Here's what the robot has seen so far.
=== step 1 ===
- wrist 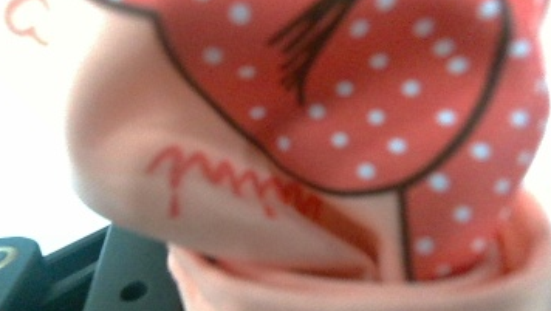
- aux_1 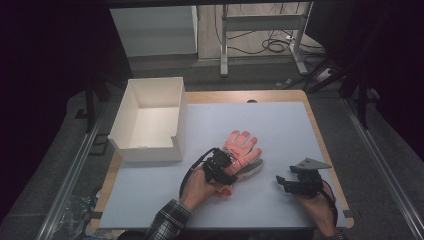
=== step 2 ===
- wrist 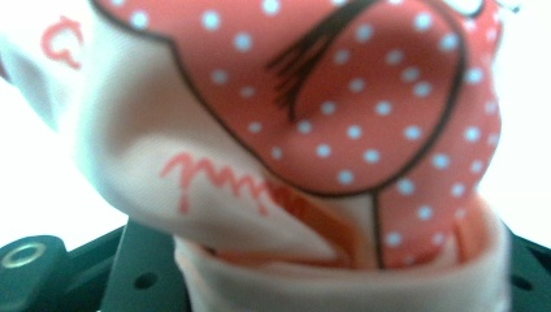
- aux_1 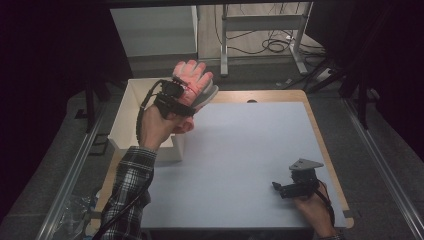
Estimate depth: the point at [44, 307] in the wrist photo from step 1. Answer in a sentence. The distance between the lens and the point at [44, 307] in the wrist photo from step 1 is 66 millimetres.
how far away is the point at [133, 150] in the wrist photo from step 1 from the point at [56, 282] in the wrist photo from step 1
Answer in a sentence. The distance of the point at [56, 282] in the wrist photo from step 1 from the point at [133, 150] in the wrist photo from step 1 is about 38 millimetres.
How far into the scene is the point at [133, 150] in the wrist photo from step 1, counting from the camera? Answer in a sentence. The range from the camera to the point at [133, 150] in the wrist photo from step 1 is 53 millimetres.
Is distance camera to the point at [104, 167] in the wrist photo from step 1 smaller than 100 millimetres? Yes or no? yes
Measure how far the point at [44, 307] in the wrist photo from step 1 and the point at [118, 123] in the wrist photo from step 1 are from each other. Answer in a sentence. The 3D distance between the point at [44, 307] in the wrist photo from step 1 and the point at [118, 123] in the wrist photo from step 1 comes to 42 millimetres.
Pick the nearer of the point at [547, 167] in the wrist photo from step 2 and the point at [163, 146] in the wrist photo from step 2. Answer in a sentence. Of the point at [547, 167] in the wrist photo from step 2 and the point at [163, 146] in the wrist photo from step 2, the lower depth value goes to the point at [163, 146] in the wrist photo from step 2.
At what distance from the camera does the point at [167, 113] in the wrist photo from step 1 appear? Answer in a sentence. The point at [167, 113] in the wrist photo from step 1 sits 53 millimetres from the camera.
